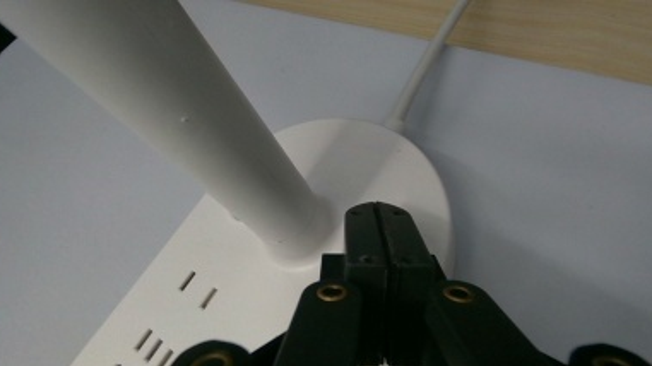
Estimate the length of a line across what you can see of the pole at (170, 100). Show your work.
Physical span ≈ 2.1 cm
Endpoints: (140, 135), (213, 51)
Span in the image = sqrt((213 - 140)^2 + (135 - 51)^2) = 111 px
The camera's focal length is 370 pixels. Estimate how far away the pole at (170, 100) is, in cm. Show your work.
Distance = focal length * physical span / span in the image = 370 * 2.1 / 111 = 7.0 cm
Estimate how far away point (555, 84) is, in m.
0.160
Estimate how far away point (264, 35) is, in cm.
24.4
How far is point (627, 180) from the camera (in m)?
0.133
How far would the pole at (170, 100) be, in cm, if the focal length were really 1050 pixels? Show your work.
Distance = focal length * physical span / span in the image = 1050 * 2.1 / 111 = 19.9 cm
